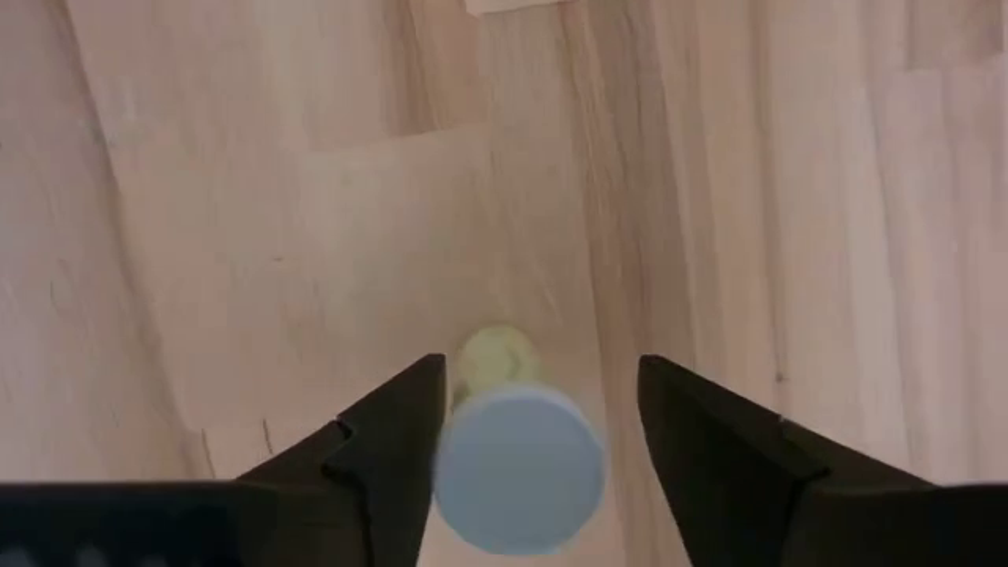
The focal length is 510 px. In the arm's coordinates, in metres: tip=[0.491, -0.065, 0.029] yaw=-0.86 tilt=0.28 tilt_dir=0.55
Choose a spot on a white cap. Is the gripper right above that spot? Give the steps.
White cap: at (520, 474)
Going straight down, the gripper lands at: (552, 370)
Offset right in the image ~ -0.009 m
Offset up in the image ~ -0.007 m
Image right, in the arm's axes = (cos(yaw), sin(yaw)) = (cos(-0.86), sin(-0.86)) = (0.652, -0.758)
Image up, in the arm's axes = (-sin(yaw), cos(yaw)) = (0.758, 0.652)
Move = offset right * image right + offset up * image up = -0.009 * (0.652, -0.758) + (-0.007) * (0.758, 0.652) = (-0.011, 0.002) m
New position = tip + move = (0.491, -0.065) + (-0.011, 0.002) = (0.480, -0.063) m
Distance to move = sqrt((-0.011)**2 + 0.002**2) = 0.011 m
Lined up (within 0.02 m)? 0.011 < 0.02, so yes
